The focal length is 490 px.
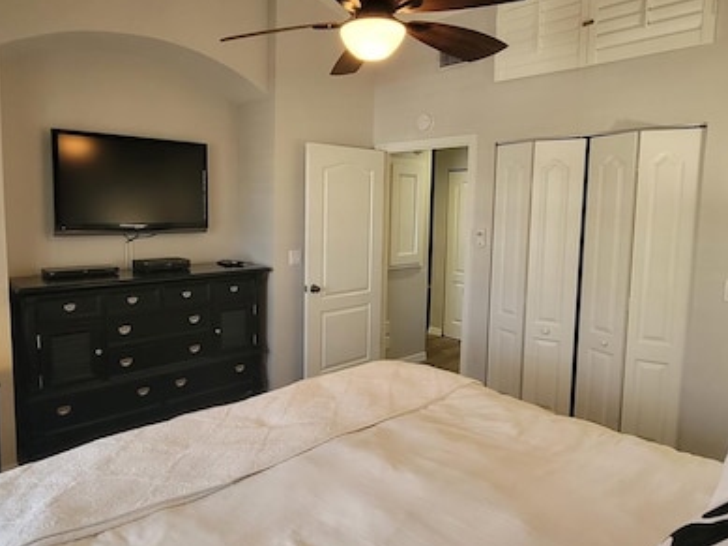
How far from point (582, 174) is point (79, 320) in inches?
124

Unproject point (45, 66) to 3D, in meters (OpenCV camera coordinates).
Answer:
(-2.06, -1.34, 2.91)

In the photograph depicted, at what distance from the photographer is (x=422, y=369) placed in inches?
95.6

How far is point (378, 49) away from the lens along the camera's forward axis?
1818 millimetres

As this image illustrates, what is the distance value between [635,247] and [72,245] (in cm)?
354

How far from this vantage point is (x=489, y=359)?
144 inches

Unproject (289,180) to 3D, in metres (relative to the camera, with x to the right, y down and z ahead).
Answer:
(-0.60, -0.73, 3.75)

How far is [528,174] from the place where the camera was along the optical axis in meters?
3.33

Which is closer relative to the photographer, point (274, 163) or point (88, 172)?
point (88, 172)

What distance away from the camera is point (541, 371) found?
3.39 metres

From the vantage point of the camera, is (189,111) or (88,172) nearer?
(88,172)

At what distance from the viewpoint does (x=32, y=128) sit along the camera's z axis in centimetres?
291

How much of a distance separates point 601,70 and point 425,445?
254 cm

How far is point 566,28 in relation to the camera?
3.11 m

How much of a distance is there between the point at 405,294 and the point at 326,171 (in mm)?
1695

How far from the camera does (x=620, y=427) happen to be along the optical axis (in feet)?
10.1

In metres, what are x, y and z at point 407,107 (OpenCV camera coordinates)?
(0.33, -1.37, 4.04)

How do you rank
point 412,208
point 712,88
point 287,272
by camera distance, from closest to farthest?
point 712,88 → point 287,272 → point 412,208

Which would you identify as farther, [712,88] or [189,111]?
[189,111]

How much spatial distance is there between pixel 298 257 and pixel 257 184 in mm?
667

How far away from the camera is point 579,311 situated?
10.5ft

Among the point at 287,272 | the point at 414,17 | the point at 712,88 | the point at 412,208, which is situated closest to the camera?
the point at 712,88

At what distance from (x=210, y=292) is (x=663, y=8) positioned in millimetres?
3182
